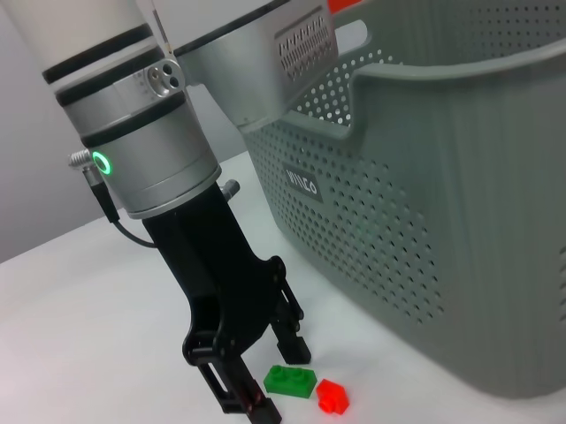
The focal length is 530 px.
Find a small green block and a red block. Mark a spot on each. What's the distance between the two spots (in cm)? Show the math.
Small green block: pixel (289, 382), depth: about 34.9 cm
Red block: pixel (332, 397), depth: about 32.3 cm
Offset in the image plane: about 2.6 cm
Depth offset = 34.9 - 32.3 = 2.6 cm
Total distance = sqrt(offset in the image plane^2 + depth offset^2) = sqrt(2.6^2 + 2.6^2) = 3.7 cm
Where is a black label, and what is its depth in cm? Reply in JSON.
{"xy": [302, 180], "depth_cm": 37.5}
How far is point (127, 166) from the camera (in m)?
0.251
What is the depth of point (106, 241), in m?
0.641
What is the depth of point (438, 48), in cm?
55.1
